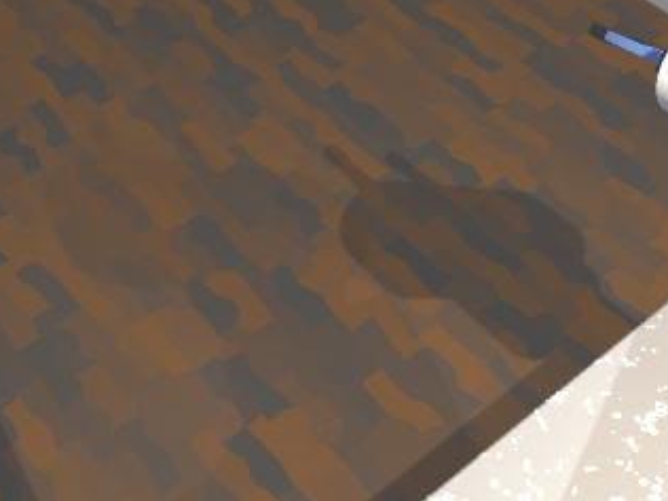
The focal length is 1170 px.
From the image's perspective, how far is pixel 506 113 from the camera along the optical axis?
75.32 inches

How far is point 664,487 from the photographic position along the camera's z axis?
0.752m

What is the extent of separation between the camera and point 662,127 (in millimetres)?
1892

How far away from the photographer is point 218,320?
1.674 meters

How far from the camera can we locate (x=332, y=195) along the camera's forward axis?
1.810 m
